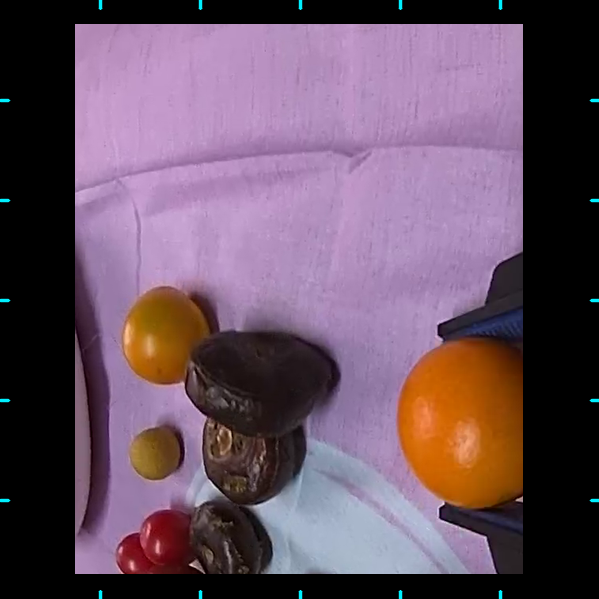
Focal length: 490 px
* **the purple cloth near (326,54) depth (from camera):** 15.8 cm
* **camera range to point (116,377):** 26.0 cm
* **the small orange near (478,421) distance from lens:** 8.9 cm
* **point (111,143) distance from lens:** 25.1 cm
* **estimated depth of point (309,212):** 16.6 cm
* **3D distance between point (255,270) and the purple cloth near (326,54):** 8.6 cm
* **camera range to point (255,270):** 18.5 cm
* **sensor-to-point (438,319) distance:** 13.4 cm
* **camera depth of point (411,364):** 14.1 cm
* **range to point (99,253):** 27.1 cm
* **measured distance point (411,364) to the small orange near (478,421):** 5.3 cm
